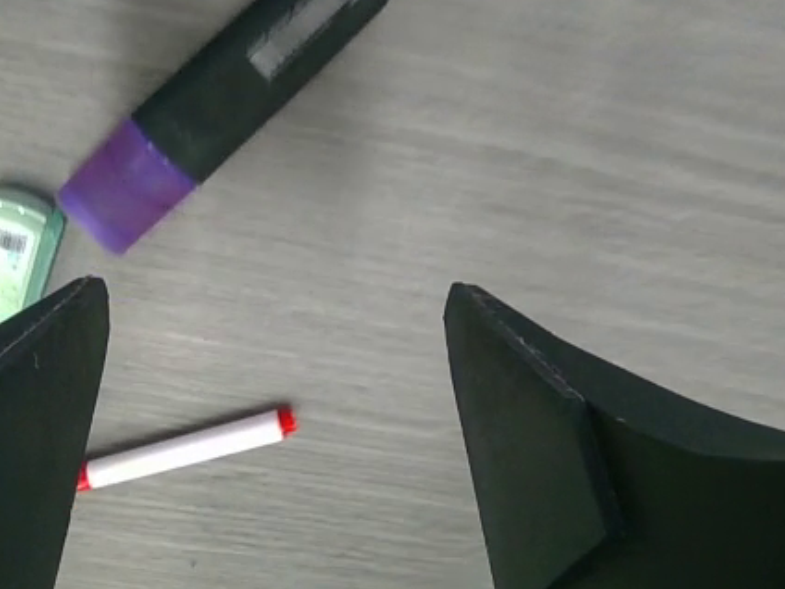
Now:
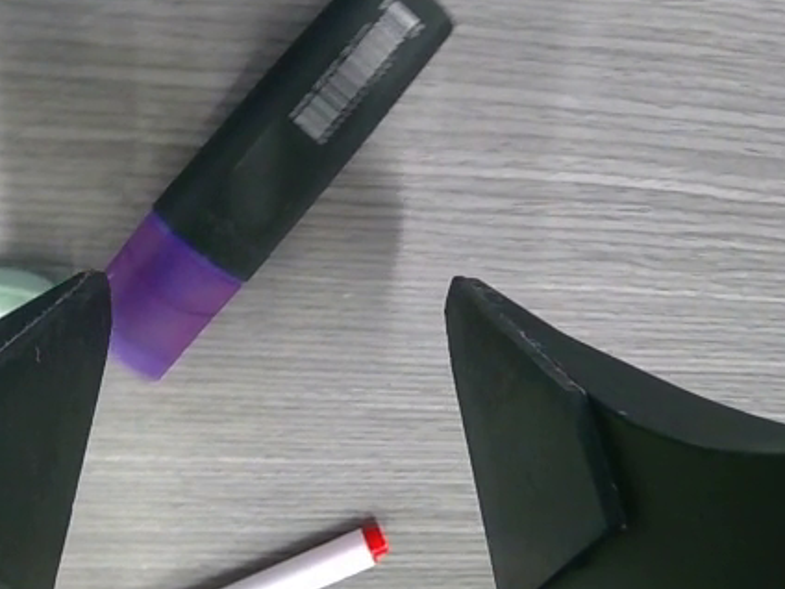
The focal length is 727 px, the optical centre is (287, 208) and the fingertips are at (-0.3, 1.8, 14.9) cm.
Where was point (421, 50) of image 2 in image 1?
[359, 15]
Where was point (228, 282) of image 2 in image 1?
[185, 183]
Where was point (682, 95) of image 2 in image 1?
[579, 82]
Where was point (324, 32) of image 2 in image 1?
out of view
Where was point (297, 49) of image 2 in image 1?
[259, 2]
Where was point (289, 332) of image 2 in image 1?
[234, 236]
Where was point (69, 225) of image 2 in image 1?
[63, 123]
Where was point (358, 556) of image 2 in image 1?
[269, 432]
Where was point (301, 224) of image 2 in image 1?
[250, 146]
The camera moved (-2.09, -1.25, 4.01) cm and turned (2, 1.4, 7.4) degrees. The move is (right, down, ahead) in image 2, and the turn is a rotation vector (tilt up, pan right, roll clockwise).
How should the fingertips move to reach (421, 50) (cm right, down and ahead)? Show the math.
Match in image 1: (359, 15)
Lens distortion: small
Corrected for the turn = (359, 15) rotated by (-2, -1.4, -7.4) degrees = (317, 36)
Shift in x = 317 - 421 = -104 px
Pixels from centre = 317 - 287 = 30 px
Depth = (focal length * move right - pixels from centre * move ahead) / shift = (727 * (-2.09) - 30 * 4.01) / (-104) = (-1519.43 - 120.3) / (-104) = -1639.73 / (-104) = 15.8 cm
Right of the camera = (x - centre x) * depth / focal length = (421 - 287) * 15.8 / 727 = 2.9 cm
Down from the camera = (y - centre y) * depth / focal length = (50 - 208) * 15.8 / 727 = -3.4 cm
From the fingertips = (right, down, depth) - fingertips = (2.9, -3.4, 15.8) - (-0.3, 1.8, 14.9) = (3.2, -5.2, 0.9) cm
Between the fingers? no
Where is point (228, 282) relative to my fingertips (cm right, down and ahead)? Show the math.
Match in image 1: (185, 183)
Lens distortion: small
Corrected for the turn = (185, 183) rotated by (-2, -1.4, -7.4) degrees = (166, 223)
Shift in x = 166 - 228 = -62 px
Pixels from centre = 166 - 287 = -121 px
Depth = (focal length * move right - pixels from centre * move ahead) / shift = (727 * (-2.09) - (-121) * 4.01) / (-62) = (-1519.43 - (-485.21)) / (-62) = -1034.22 / (-62) = 16.7 cm
Right of the camera = (x - centre x) * depth / focal length = (228 - 287) * 16.7 / 727 = -1.4 cm
Down from the camera = (y - centre y) * depth / focal length = (282 - 208) * 16.7 / 727 = 1.7 cm
From the fingertips = (right, down, depth) - fingertips = (-1.4, 1.7, 16.7) - (-0.3, 1.8, 14.9) = (-1.1, -0.1, 1.8) cm
Between the fingers? maybe
